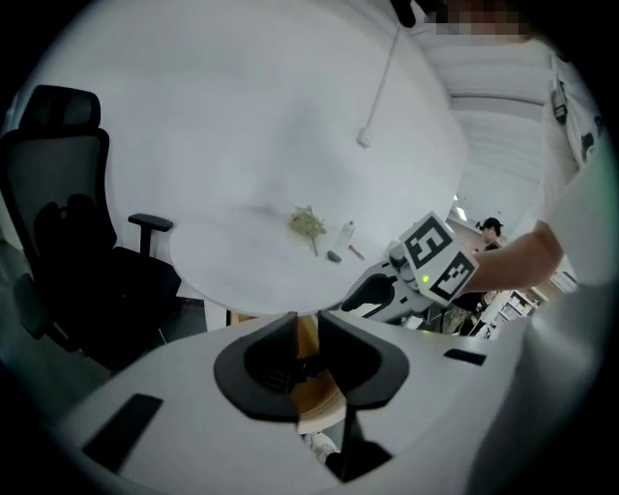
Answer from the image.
Say the depth of the spot at [222, 145]. I need it in m.
roughly 0.494 m
Less than 0.9 m between the lens and the spot at [363, 255]?
yes
Which is closer to where the photo was taken from, the spot at [440, 263] or the spot at [360, 296]?
the spot at [440, 263]
How far back from the spot at [354, 332] is the spot at [275, 265] along the optical axis in m?
roughly 0.260 m
